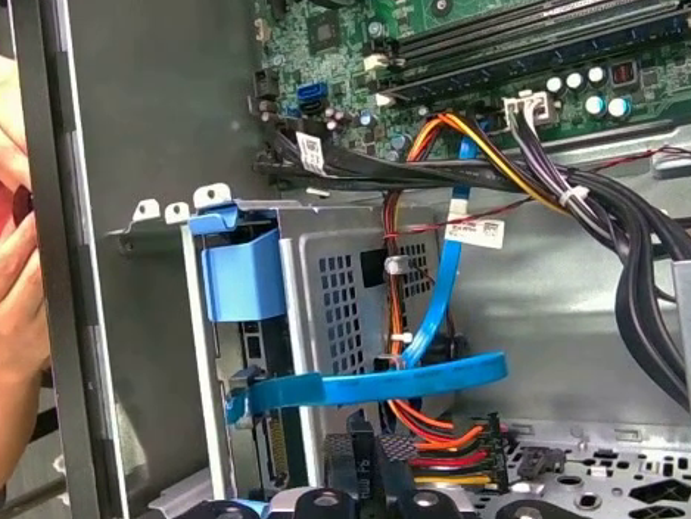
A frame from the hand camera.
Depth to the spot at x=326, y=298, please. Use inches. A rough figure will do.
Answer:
Close to 9 in.
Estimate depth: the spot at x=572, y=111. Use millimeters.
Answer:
The spot at x=572, y=111 sits about 270 mm away.
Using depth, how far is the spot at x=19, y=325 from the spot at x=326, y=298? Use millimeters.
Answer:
Around 332 mm.
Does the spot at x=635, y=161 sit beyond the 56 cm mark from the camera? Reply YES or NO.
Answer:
NO.
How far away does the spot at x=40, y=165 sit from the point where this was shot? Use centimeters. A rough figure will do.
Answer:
23 cm from the camera.
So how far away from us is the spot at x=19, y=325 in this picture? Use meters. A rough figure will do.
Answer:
It's roughly 0.44 m from the lens.
